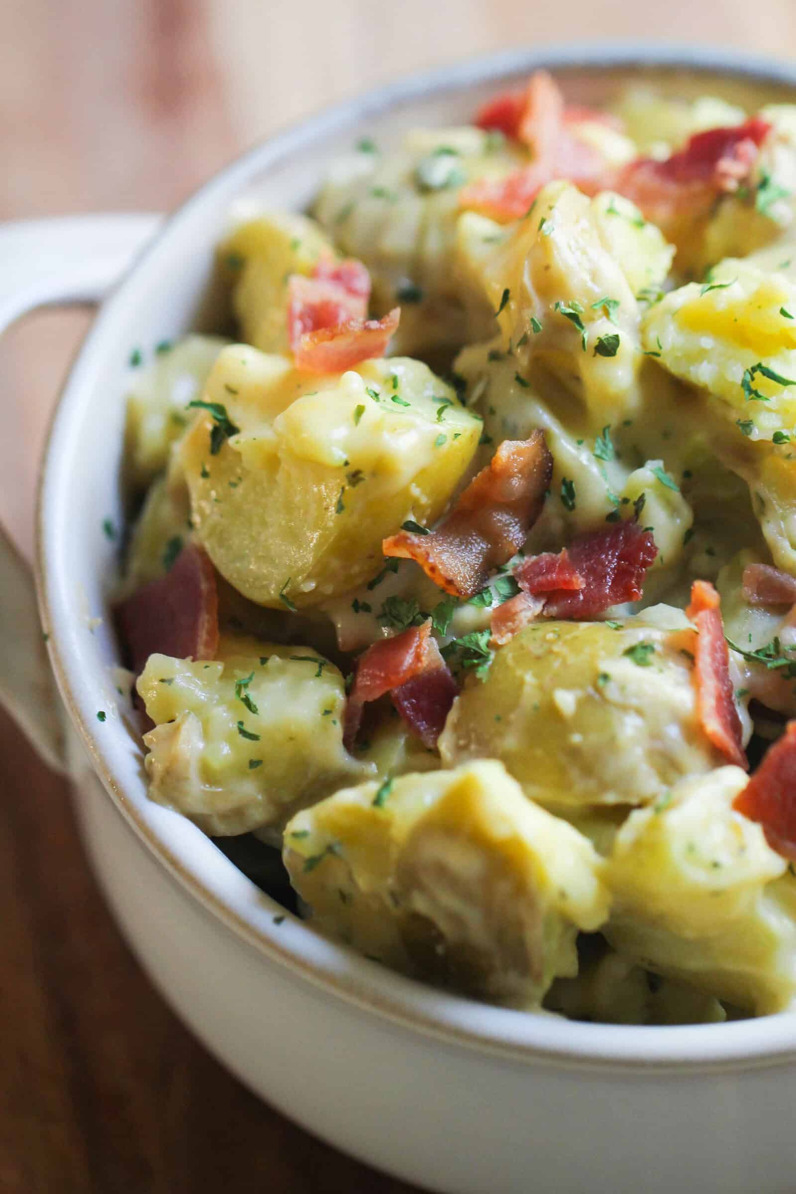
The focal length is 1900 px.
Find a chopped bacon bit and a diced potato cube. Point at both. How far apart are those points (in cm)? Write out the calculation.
Chopped bacon bit: pixel (715, 673), depth ≈ 21.8 cm
Diced potato cube: pixel (451, 880), depth ≈ 20.7 cm
Difference in the image plane ≈ 3.8 cm
Depth difference = 21.8 - 20.7 = 1.1 cm
Total distance = √(difference in the image plane² + depth difference²) = √(3.8² + 1.1²) = 4.0 cm
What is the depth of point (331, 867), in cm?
21.5
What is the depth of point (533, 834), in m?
0.202
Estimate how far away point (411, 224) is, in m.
0.272
